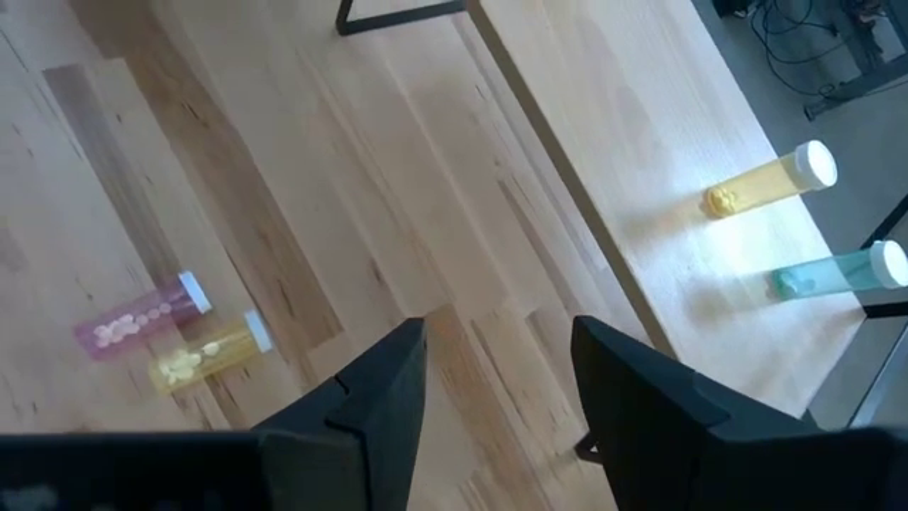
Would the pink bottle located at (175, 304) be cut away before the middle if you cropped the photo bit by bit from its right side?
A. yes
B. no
B.
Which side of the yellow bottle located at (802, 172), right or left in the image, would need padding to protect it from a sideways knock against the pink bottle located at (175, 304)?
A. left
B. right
A.
